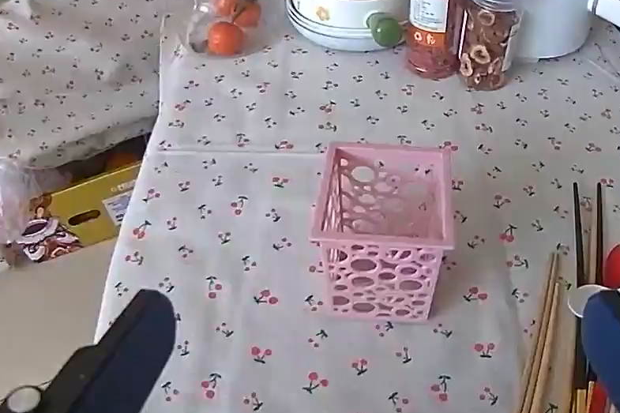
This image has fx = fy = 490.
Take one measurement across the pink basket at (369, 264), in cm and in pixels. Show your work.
Real size ≈ 11.7 cm
Edges: (375, 318), (389, 145)
Size in pixels = √((389 − 375)² + (318 − 145)²) = 174 px
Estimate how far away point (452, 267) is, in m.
0.36
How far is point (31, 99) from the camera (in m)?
0.55
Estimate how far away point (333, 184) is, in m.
0.30
